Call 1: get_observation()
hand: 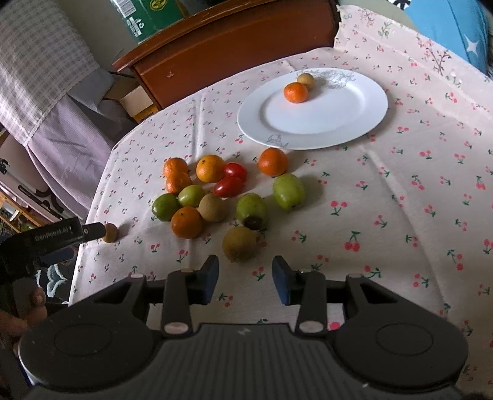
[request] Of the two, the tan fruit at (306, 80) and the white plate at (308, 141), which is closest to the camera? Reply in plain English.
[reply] The white plate is nearer.
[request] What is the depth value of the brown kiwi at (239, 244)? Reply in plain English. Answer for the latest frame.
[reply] Around 17.5 centimetres.
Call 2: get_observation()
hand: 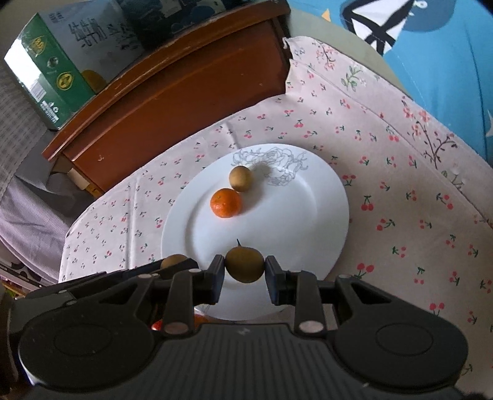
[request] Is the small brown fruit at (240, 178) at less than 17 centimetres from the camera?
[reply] No
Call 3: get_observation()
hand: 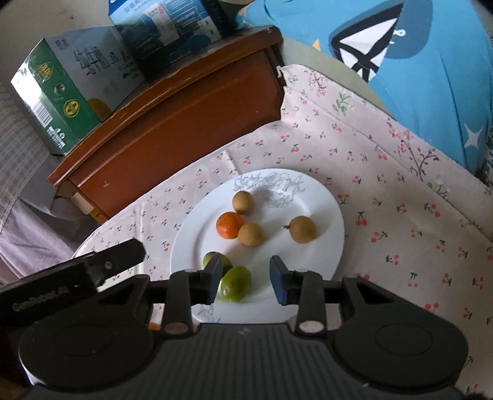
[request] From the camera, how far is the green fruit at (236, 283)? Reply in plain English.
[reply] About 20.2 centimetres from the camera.
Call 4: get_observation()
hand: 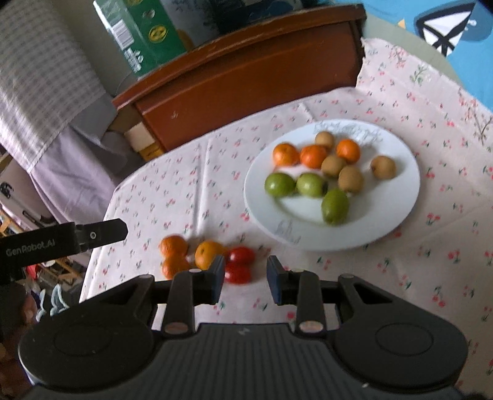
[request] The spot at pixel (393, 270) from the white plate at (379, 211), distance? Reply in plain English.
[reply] About 5.8 centimetres.
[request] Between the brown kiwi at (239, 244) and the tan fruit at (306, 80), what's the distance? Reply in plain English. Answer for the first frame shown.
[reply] ~25.0 centimetres
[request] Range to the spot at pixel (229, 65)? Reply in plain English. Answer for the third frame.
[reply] 30.3 centimetres from the camera.
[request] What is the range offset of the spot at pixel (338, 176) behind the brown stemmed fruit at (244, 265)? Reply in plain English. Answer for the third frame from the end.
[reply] About 9.3 centimetres.
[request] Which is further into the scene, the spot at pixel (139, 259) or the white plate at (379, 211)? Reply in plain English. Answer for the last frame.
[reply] The spot at pixel (139, 259) is further.
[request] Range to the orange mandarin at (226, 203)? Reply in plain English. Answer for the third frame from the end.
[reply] Its depth is about 23.2 centimetres.
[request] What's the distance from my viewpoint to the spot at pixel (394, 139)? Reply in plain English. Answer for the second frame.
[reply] It's 17.3 centimetres away.
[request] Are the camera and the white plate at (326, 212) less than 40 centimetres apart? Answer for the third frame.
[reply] Yes
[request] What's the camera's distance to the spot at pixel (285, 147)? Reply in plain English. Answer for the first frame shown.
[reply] Approximately 22.9 centimetres.
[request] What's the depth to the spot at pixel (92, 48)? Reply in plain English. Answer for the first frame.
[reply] Its depth is about 56.2 centimetres.
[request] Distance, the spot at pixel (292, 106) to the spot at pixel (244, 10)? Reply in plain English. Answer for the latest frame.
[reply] Somewhere around 32.9 centimetres.
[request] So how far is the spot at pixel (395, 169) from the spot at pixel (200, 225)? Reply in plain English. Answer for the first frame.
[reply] roughly 19.3 centimetres
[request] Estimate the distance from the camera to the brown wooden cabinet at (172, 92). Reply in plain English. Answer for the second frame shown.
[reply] Depth: 31.0 centimetres.
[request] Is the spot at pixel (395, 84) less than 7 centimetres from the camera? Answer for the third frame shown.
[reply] No
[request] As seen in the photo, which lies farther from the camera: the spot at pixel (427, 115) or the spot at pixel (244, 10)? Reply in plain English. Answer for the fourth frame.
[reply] The spot at pixel (244, 10).
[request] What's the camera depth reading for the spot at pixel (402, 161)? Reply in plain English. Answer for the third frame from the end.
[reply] The depth is 17.4 centimetres.
